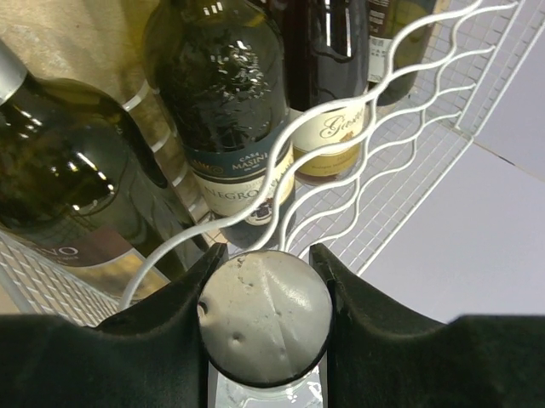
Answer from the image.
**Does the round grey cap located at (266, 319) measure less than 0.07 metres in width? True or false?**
true

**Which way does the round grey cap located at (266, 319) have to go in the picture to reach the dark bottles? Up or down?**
up

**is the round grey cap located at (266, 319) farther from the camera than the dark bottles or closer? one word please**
closer

